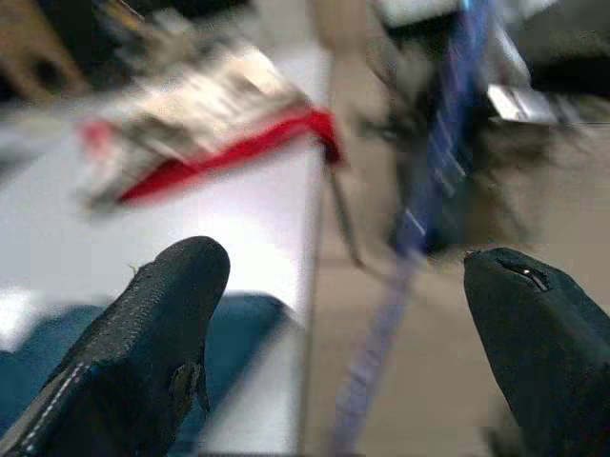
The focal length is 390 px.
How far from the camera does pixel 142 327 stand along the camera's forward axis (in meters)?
0.06

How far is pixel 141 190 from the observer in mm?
575

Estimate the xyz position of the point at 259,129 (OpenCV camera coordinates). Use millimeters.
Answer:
(-79, -156, 601)

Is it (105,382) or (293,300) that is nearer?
(105,382)

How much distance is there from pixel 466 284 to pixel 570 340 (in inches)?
1.40

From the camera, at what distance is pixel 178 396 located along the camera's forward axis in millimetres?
71

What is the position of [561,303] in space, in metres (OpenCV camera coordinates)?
(0.044, 0.013, 0.069)

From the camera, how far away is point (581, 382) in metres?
0.06

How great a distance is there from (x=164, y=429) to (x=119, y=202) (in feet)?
1.90

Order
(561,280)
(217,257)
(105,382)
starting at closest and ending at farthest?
1. (105,382)
2. (561,280)
3. (217,257)

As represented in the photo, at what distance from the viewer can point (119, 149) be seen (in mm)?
593

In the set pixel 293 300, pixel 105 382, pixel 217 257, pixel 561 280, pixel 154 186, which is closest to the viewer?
pixel 105 382

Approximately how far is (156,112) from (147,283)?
0.60m

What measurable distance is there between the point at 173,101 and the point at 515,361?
0.69 meters

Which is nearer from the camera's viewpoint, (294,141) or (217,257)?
(217,257)

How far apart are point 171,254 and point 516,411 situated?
0.08m

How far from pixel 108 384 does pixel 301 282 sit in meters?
0.32

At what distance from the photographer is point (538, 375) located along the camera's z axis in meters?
0.07

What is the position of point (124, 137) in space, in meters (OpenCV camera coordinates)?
(-0.287, -0.144, 0.594)

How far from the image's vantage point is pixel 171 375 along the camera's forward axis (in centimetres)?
6.7

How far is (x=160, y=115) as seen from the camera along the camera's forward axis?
1.978ft

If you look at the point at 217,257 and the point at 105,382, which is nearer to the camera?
the point at 105,382

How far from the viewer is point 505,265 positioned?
8.4 cm
